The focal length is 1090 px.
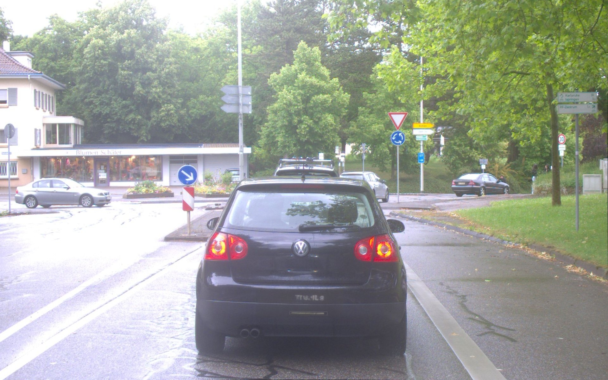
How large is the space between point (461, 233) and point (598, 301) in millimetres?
13530

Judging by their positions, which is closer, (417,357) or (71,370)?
(71,370)

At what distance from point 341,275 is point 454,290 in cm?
588

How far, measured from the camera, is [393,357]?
835 cm

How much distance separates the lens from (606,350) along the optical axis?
970 cm

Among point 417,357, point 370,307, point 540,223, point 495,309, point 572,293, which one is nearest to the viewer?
point 370,307

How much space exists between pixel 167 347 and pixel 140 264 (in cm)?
803

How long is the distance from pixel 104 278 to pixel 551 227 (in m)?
13.0

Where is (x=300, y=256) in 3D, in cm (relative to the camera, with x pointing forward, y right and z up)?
(817, -1, -53)

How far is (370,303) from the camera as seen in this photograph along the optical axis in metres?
8.24

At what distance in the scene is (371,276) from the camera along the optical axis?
27.2ft

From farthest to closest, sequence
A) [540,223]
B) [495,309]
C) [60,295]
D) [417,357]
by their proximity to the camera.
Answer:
1. [540,223]
2. [60,295]
3. [495,309]
4. [417,357]

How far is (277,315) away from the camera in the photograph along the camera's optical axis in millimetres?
8131

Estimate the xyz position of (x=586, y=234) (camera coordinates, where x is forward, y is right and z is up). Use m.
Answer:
(21.63, 5.68, -0.95)

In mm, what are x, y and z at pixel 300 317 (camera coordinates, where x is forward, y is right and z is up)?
(8113, -11, -977)

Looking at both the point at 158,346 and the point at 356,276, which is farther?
the point at 158,346

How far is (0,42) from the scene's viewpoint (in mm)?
34202

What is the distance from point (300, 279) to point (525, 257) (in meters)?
12.4

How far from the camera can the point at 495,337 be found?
10.2m

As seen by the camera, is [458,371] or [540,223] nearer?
[458,371]

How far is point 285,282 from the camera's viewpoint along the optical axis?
8.17 meters

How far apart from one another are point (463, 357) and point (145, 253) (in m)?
11.2

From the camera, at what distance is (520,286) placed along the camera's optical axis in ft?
49.8
